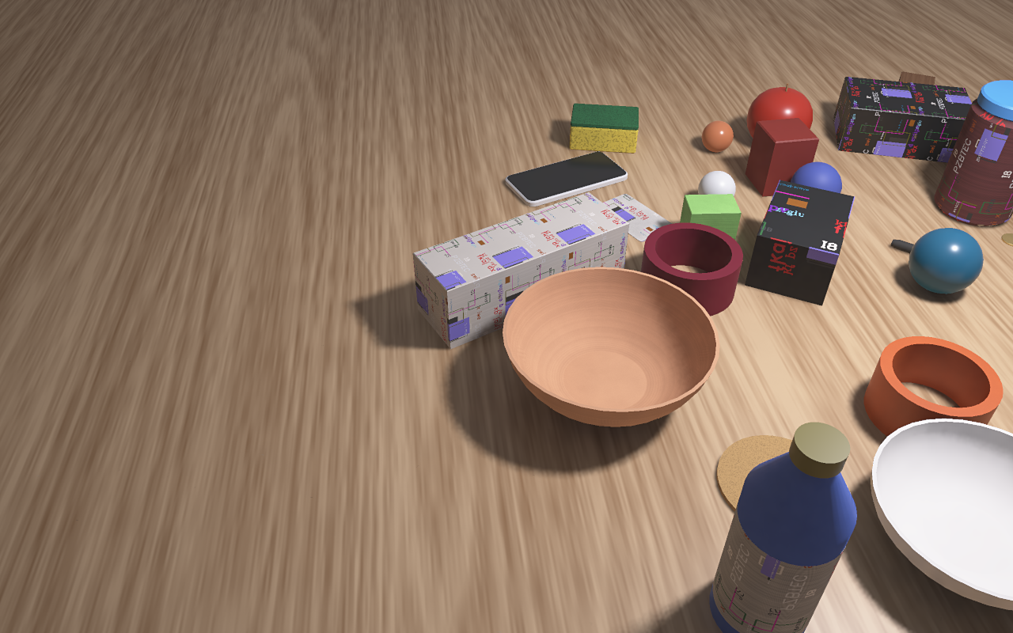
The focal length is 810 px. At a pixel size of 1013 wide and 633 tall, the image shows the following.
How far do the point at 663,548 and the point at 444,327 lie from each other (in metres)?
0.287

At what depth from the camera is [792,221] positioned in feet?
2.674

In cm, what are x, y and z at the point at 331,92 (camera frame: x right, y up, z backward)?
(-25.8, 33.1, -118.7)

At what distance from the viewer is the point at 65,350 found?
76.5 cm

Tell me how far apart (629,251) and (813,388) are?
253 mm

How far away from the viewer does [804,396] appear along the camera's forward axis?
2.362ft

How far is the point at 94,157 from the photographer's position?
1043 mm

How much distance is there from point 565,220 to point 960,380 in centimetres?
38.4

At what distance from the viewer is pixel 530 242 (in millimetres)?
776

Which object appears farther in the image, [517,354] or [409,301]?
[409,301]

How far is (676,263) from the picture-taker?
2.837ft

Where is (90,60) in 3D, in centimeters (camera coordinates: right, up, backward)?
(-65.7, 40.5, -127.3)

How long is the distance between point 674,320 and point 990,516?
0.291 meters

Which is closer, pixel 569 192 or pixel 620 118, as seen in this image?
pixel 569 192

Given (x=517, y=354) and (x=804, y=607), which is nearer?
(x=804, y=607)

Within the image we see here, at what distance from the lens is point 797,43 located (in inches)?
52.23

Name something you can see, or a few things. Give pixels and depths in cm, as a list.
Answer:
- bowl [610,345]: 76.3 cm
- sponge [604,128]: 103.2 cm

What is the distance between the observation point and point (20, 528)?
2.019 ft
